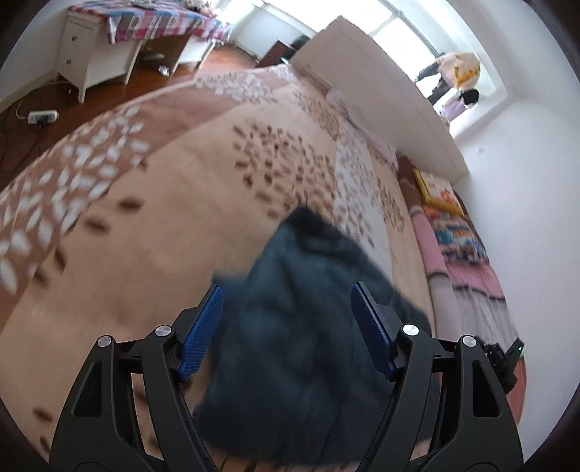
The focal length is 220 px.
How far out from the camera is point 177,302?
19.8cm

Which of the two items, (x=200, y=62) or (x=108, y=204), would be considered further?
(x=200, y=62)

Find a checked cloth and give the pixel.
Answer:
[142,24]

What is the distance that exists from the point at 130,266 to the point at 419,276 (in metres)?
0.842

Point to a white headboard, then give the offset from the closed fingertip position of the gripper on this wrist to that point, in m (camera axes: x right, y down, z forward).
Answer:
(381, 98), offset (0.706, -1.034, 1.208)

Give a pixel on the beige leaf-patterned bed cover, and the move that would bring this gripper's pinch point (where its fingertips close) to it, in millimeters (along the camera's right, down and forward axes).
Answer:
(163, 225), offset (-144, -41, 98)

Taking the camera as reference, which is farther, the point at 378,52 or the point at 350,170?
the point at 378,52

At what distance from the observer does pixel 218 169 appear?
33.2cm

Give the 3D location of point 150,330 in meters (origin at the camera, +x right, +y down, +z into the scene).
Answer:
(-0.131, 0.094, 0.165)

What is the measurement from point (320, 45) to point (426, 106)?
0.937 m

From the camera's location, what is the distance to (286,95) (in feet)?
2.533

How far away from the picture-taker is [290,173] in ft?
1.515

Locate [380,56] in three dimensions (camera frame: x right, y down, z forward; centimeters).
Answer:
(67.8, -127.7, 113.4)

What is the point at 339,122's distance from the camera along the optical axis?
41.98 inches

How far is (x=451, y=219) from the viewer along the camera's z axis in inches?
39.41

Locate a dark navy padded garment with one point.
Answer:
[301,327]

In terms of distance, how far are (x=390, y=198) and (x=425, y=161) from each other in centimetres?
108.8

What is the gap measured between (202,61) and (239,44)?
6.100 ft

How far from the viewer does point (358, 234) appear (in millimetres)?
520

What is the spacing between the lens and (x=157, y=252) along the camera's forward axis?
0.686 feet

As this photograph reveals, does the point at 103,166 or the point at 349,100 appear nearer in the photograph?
the point at 103,166
